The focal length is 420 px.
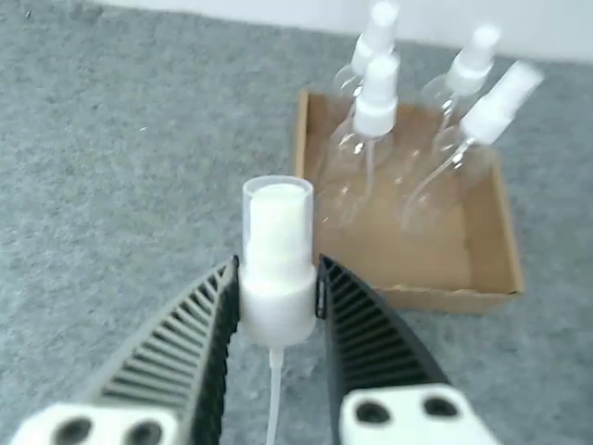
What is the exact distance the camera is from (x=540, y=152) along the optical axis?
423 millimetres

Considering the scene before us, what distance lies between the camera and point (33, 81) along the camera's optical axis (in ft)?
1.438

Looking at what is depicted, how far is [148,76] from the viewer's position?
45.0cm

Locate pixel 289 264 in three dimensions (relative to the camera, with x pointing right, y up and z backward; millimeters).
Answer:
(-1, -12, -122)

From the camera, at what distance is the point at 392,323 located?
100mm

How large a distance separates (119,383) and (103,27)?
50.5 centimetres

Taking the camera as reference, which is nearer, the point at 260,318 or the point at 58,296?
the point at 260,318

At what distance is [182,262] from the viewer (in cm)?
34.5

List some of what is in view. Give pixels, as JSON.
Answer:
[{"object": "thin dip tube", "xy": [275, 400]}]

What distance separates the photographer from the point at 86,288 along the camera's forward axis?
33.1cm

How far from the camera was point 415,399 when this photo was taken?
7.6 cm

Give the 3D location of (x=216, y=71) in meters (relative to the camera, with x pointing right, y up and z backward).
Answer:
(-0.087, 0.170, -0.466)

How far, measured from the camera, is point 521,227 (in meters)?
0.377

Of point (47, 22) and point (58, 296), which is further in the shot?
point (47, 22)

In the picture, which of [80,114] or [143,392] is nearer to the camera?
[143,392]

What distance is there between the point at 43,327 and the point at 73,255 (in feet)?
0.202

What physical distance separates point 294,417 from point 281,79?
34.9cm

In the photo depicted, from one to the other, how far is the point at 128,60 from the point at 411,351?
470 mm
